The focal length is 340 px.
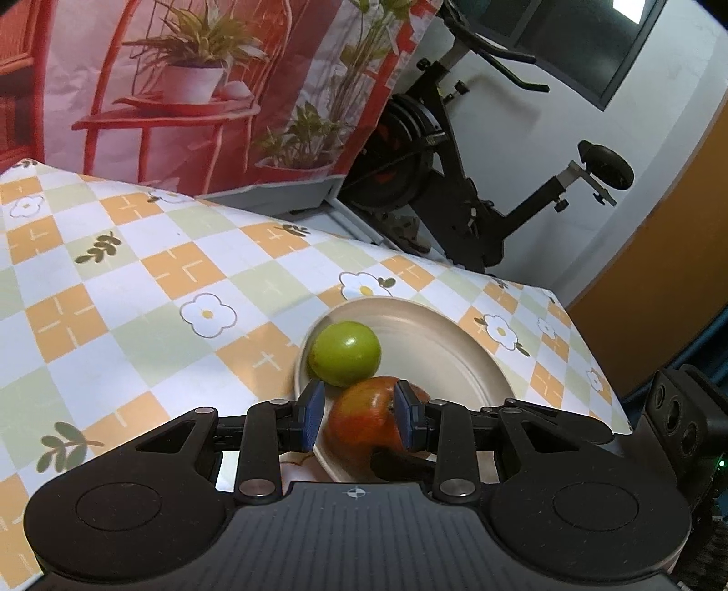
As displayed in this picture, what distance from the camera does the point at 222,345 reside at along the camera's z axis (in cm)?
22.5

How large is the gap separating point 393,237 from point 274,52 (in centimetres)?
89.3

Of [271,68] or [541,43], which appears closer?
[271,68]

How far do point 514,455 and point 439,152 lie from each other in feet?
3.984

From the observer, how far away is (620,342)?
67.8 centimetres

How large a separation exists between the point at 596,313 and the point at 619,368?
17.3 centimetres

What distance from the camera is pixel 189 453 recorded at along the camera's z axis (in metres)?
0.069

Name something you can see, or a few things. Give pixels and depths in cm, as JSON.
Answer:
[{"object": "plate", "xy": [432, 346], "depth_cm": 30.3}, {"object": "exercise bike", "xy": [455, 158], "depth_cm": 107.1}]

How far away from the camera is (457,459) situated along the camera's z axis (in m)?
0.071

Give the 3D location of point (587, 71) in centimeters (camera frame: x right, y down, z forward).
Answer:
(95.2, -97.5, 89.6)

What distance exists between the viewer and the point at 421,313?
0.996 ft

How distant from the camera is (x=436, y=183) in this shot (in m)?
1.157

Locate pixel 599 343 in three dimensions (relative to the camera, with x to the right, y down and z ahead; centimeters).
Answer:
(63.4, 9.3, 72.0)

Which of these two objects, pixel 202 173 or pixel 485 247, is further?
pixel 485 247

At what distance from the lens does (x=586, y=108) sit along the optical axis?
0.912 m

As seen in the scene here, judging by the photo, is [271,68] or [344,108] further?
[344,108]

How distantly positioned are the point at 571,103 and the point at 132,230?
1429 millimetres

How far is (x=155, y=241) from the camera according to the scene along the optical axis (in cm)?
26.0
